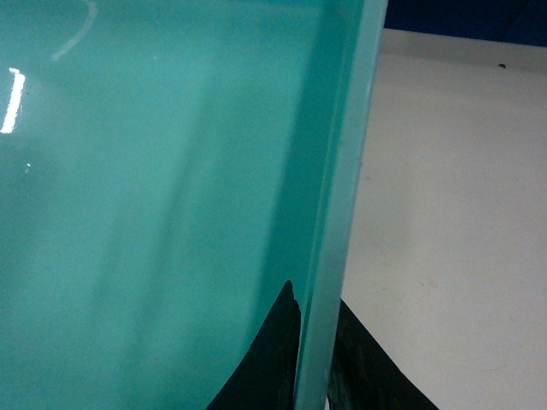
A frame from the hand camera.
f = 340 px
The distance from the camera to pixel (510, 192) is 0.264 metres.
Between pixel (492, 314) and pixel (260, 121), the more distant from the lens is pixel (492, 314).
Comparing pixel (166, 52) and pixel (408, 282), the more distant object is pixel (408, 282).
